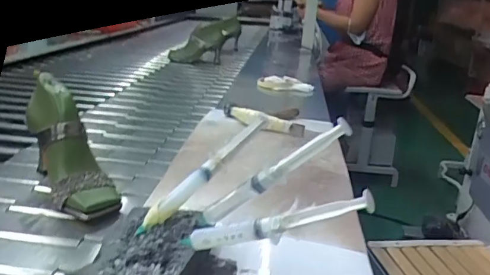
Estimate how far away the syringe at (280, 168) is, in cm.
39.7
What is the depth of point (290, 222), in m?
0.352
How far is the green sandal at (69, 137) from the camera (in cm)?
65.0
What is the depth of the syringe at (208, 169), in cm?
45.0
